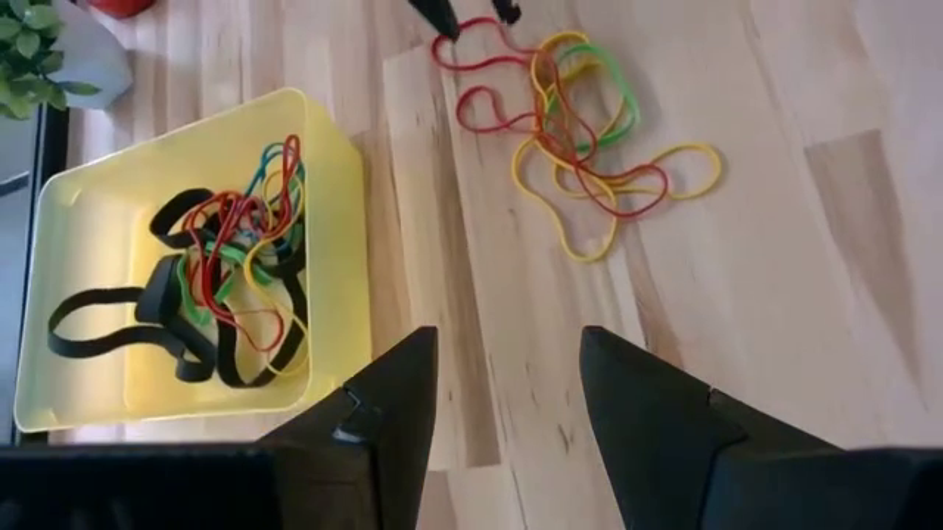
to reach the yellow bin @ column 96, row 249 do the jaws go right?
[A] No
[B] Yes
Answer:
A
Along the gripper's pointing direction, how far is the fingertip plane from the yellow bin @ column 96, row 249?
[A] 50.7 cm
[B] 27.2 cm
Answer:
B
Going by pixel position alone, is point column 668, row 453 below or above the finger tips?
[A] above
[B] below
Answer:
B
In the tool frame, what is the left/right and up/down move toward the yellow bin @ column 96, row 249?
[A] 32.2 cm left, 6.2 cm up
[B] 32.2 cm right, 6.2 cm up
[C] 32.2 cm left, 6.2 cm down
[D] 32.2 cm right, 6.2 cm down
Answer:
C
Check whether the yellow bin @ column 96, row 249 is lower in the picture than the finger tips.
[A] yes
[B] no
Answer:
B
